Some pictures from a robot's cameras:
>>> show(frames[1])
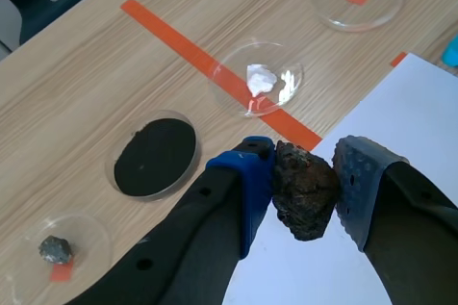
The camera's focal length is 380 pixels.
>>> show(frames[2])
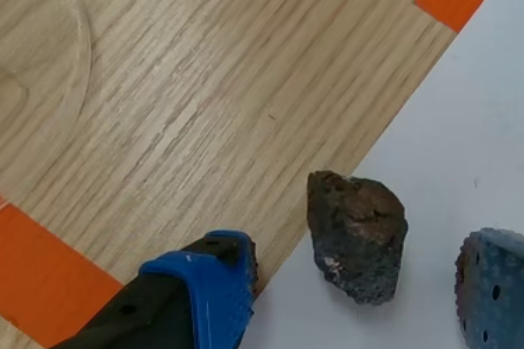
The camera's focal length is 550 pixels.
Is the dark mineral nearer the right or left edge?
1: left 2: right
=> 2
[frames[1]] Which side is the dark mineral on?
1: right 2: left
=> 1
